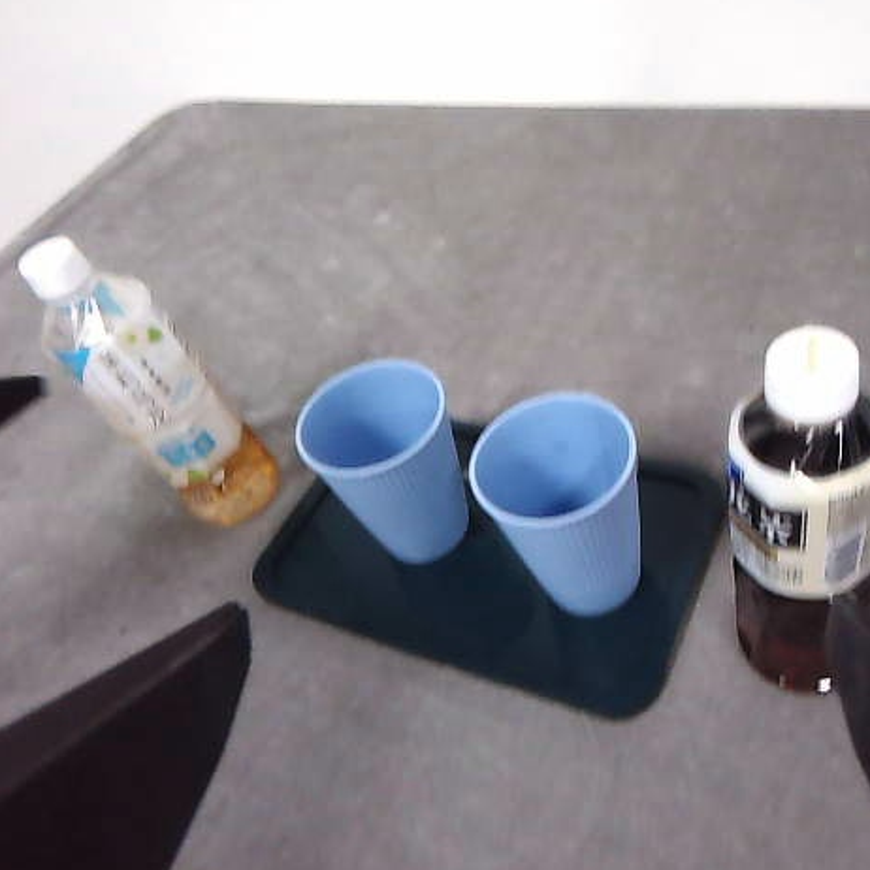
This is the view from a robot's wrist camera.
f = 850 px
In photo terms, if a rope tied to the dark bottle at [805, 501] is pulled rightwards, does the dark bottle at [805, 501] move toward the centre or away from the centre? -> away from the centre
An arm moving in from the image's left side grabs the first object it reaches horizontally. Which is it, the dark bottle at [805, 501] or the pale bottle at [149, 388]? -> the pale bottle
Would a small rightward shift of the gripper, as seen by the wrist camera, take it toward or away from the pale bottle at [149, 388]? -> away from
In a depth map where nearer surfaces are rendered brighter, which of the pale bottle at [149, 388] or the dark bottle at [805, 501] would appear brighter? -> the dark bottle
